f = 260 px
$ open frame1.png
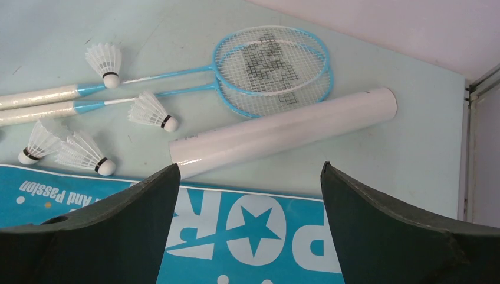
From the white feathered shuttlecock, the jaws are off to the right as seen in the photo.
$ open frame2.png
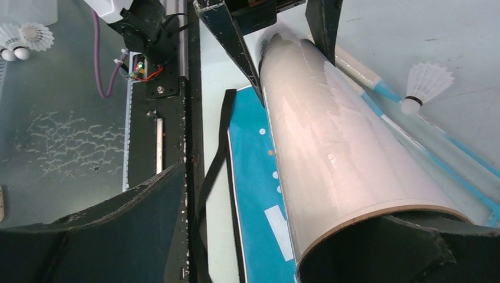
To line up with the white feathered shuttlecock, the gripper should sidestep right.
